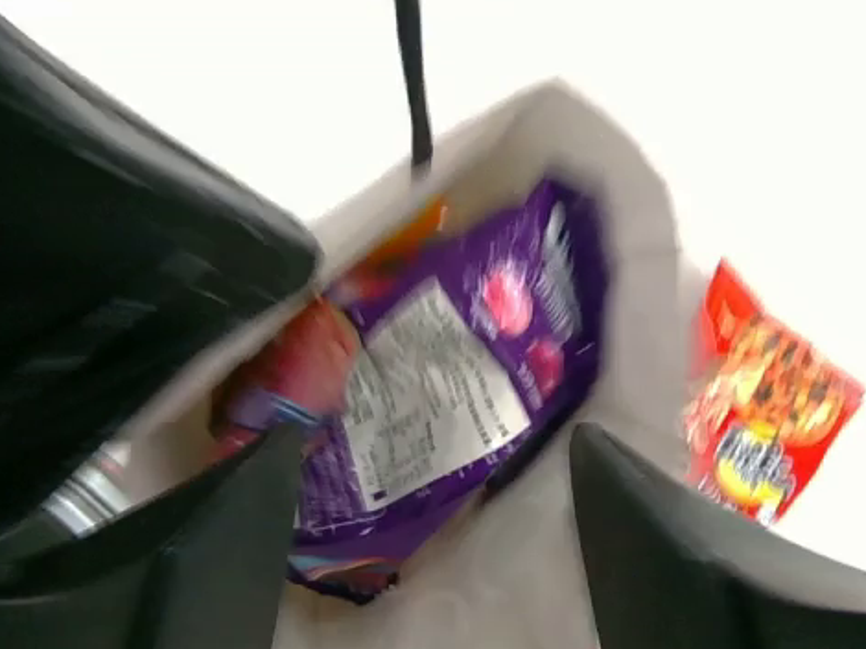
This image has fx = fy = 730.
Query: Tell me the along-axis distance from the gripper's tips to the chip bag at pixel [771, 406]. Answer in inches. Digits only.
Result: 4.8
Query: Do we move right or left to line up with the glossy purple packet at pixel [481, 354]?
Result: right
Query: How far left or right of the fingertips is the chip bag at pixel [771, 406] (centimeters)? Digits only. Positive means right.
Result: +16.2
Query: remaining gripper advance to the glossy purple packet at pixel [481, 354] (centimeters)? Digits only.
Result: 5.5
